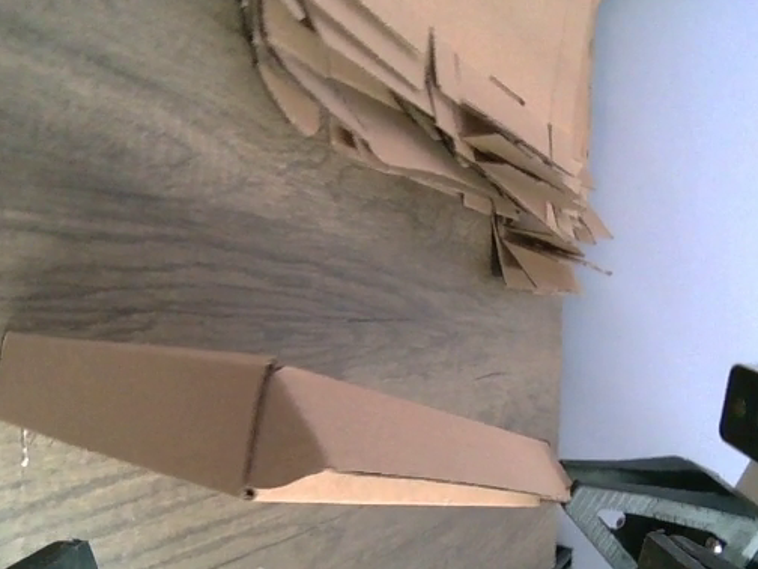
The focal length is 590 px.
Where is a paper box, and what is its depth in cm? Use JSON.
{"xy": [245, 426], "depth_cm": 13.2}
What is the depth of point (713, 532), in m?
0.254
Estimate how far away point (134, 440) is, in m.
0.155
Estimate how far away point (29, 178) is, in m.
0.213
